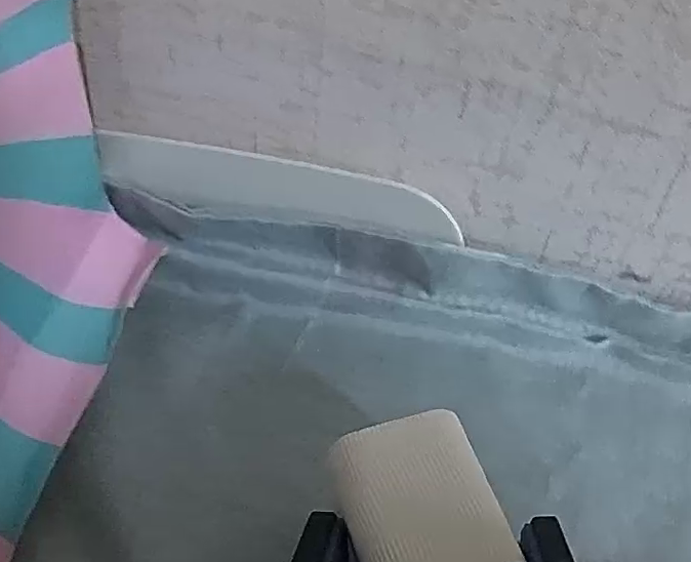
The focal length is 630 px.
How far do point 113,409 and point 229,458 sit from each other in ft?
0.12

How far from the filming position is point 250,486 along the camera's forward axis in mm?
150

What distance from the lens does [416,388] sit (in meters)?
0.17

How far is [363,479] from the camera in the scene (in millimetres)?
113

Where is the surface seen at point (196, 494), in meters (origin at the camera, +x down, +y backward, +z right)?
(0.051, -0.148, -0.038)

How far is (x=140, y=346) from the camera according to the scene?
0.17 meters

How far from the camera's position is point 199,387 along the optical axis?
16.6 cm

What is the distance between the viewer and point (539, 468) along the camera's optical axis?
15.2cm

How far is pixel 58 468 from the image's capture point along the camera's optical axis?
0.493 ft

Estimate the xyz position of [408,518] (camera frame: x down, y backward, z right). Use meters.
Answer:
(0.042, -0.106, 0.011)

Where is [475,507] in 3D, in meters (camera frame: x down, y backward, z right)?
(0.040, -0.107, 0.023)

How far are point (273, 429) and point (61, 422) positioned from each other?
2.28 inches

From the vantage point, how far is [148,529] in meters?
0.14

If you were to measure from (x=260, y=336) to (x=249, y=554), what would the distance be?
2.40 inches

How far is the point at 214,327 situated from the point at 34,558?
8.0cm

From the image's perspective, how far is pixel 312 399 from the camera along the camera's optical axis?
16.4 cm
